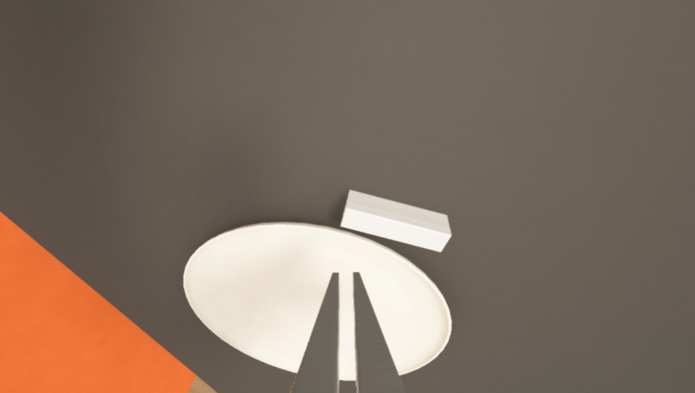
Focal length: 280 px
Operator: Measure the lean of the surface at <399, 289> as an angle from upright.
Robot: 87°
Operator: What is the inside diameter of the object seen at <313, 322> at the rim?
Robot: 254 mm
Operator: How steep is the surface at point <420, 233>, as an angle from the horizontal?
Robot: 1°
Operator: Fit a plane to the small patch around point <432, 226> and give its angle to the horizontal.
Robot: 89°
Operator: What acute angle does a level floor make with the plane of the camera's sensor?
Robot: 37°
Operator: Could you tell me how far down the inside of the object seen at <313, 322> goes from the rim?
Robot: 16 mm
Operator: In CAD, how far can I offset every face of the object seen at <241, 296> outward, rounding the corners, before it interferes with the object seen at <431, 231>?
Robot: 8 mm
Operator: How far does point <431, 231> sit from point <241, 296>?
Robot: 217 mm
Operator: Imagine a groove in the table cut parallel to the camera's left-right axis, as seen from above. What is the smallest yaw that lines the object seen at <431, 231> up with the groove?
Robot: 13°
